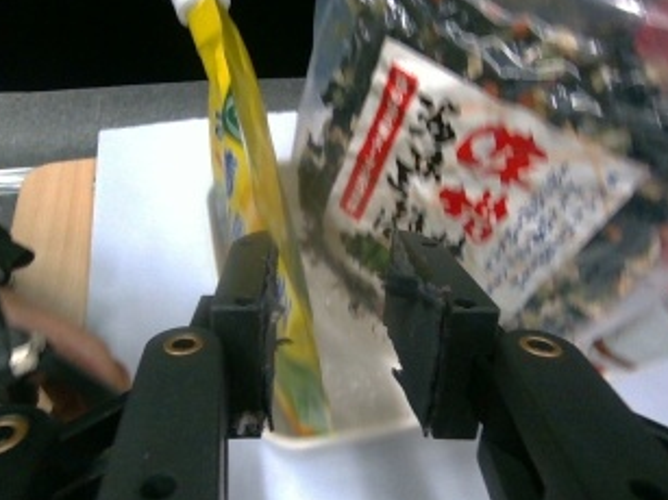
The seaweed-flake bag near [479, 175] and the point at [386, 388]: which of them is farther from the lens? I'd go with the point at [386, 388].
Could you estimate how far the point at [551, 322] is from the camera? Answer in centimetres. 21.2 centimetres.
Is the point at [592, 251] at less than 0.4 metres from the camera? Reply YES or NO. YES
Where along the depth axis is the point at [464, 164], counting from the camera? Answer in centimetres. The point at [464, 164] sits about 18.3 centimetres away.
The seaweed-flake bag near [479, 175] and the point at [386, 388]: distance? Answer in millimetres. Roughly 152 millimetres.
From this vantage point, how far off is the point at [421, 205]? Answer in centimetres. Somewhere near 20.3 centimetres.
